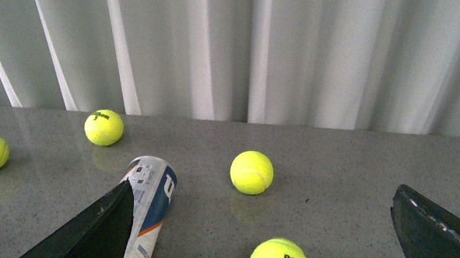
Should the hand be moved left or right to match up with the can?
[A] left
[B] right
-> [A]
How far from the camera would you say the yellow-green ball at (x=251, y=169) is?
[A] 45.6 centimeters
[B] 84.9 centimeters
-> [A]
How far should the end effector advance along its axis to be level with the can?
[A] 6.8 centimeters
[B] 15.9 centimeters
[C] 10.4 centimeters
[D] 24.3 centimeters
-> [D]
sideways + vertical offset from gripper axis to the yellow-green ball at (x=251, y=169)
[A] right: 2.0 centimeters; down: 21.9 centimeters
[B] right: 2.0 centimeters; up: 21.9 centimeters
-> [A]
